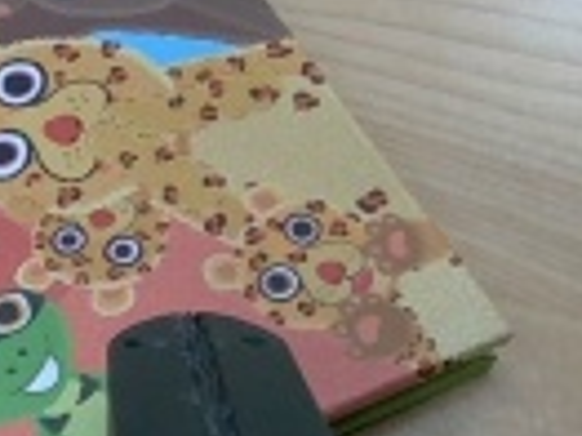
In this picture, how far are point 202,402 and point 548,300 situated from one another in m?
0.072

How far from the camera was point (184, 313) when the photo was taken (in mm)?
97

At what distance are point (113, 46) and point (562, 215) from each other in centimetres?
6.8

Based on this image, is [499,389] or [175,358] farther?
[499,389]

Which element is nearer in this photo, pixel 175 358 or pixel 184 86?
pixel 175 358

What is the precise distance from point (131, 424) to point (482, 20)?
11.4 cm

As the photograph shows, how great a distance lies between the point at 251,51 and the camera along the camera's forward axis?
0.138 meters

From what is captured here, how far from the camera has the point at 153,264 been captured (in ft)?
0.359

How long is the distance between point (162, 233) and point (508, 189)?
0.193ft

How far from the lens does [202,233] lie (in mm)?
113

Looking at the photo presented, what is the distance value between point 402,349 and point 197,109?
0.043 metres

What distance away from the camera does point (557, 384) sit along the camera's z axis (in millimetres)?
131

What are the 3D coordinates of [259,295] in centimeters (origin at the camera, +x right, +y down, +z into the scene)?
(-0.4, 0.9, 10.7)

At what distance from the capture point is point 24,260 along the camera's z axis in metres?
0.109

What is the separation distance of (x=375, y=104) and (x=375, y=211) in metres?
0.045

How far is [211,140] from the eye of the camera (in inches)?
4.91

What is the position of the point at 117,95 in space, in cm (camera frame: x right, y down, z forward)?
(-2.4, -1.6, 13.1)

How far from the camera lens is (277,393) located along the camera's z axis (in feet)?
0.269

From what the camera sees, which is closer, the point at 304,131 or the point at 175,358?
the point at 175,358

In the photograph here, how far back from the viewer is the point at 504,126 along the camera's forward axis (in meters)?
0.157

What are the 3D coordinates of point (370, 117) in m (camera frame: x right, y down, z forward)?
(0.011, -0.015, 0.157)
